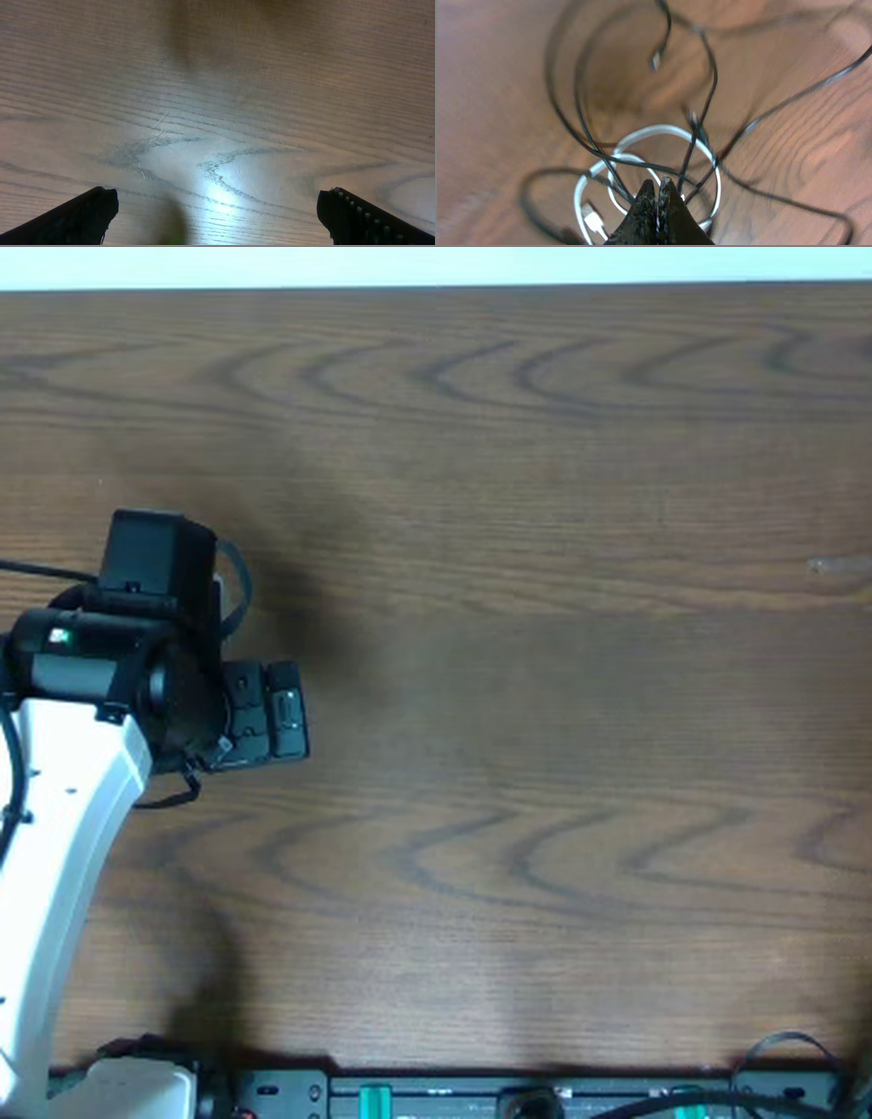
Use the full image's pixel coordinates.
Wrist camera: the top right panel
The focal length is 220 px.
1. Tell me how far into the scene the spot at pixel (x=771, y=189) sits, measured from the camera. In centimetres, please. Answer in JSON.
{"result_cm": 25.1}
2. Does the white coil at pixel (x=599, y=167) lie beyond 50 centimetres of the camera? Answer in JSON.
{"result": false}
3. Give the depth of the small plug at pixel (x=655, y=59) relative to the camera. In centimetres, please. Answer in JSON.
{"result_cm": 28.9}
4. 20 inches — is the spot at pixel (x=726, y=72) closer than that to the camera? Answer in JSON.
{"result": true}
